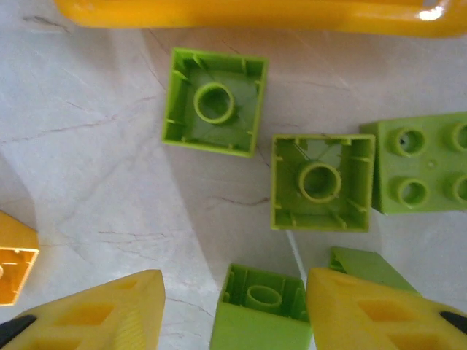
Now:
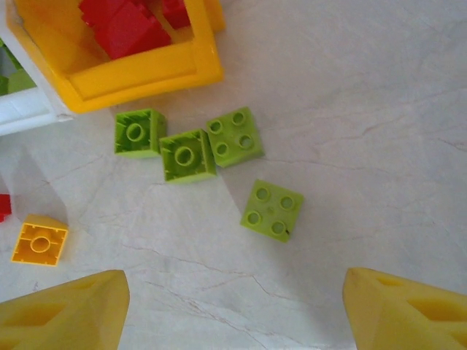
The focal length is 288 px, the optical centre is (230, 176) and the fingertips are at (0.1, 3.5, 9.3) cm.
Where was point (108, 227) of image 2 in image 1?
[117, 253]
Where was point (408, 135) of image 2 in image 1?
out of view
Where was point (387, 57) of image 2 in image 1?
out of view
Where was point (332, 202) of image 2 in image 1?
out of view
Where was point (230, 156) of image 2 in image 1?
[426, 209]
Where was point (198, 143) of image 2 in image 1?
[359, 164]
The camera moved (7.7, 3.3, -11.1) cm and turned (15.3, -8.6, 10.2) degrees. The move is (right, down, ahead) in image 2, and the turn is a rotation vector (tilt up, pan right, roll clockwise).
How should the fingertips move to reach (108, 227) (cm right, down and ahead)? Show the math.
In image 1: (117, 253)
Lens distortion: small
Corrected for the turn = (117, 253) rotated by (-15.3, 8.6, -10.2) degrees = (177, 355)
Disparity in y = 355 - 227 = 128 px
Pixels from centre = 355 - 176 = 179 px
Depth = (focal length × move down - pixels from centre × move ahead) / disparity = (288 × 3.3 - 179 × (-11.1)) / 128 = (950.4 - (-1986.9)) / 128 = 2937.3 / 128 = 22.9 cm
Right of the camera = (x - centre x) × depth / focal length = (108 - 230) × 22.9 / 288 = -9.7 cm
Down from the camera = (y - centre y) × depth / focal length = (227 - 176) × 22.9 / 288 = 4.1 cm
Offset = (right, down, depth) - fingertips = (-9.7, 4.1, 22.9) - (0.1, 3.5, 9.3) = (-9.8, 0.6, 13.6) cm
Would the fingertips close on that exact spot? no
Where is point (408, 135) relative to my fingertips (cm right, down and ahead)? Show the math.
In image 1: out of view, so can't triangulate
Estimated depth ≈ 17.8 cm
Right of the camera ≈ 11.2 cm
Down from the camera ≈ -2.6 cm
Offset = (right, down, depth) - fingertips = (11.2, -2.6, 17.8) - (0.1, 3.5, 9.3) = (11.1, -6.1, 8.5) cm
Would the fingertips close on that exact spot? no
